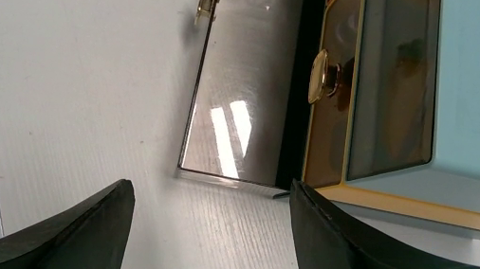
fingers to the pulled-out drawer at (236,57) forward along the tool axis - 24.0 cm
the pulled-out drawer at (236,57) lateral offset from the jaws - 1.5 cm to the right
